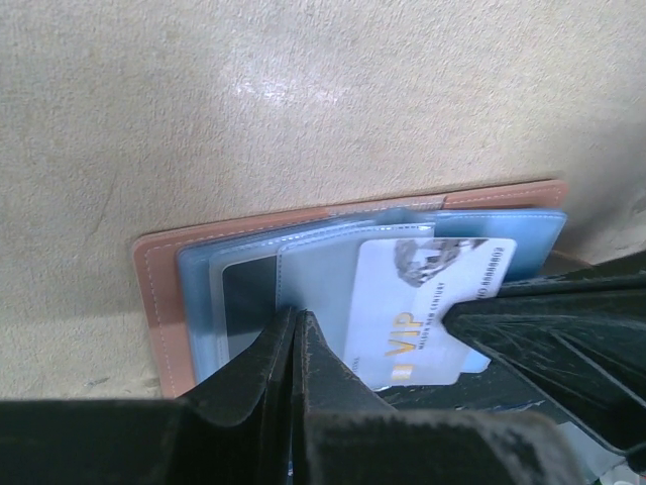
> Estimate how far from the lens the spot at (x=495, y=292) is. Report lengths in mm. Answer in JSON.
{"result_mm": 164}
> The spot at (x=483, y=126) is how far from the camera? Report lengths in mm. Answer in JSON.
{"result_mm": 140}
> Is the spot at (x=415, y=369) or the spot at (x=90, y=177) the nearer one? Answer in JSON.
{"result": "spot at (x=90, y=177)"}
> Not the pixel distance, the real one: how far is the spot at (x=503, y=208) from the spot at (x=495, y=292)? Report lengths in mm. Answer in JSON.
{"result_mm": 33}
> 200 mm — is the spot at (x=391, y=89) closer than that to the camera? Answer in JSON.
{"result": true}
